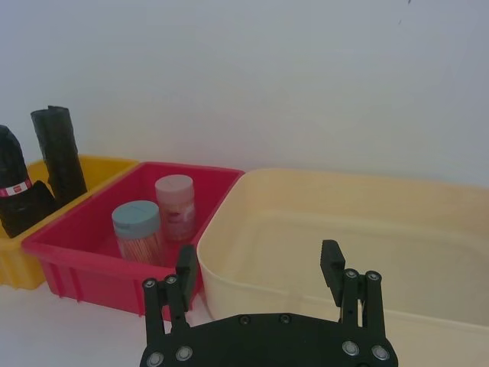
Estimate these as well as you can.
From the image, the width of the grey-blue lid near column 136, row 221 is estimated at 0.04 m.
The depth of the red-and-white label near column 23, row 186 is 0.32 m.
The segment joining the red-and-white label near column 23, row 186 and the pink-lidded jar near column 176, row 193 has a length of 0.17 m.
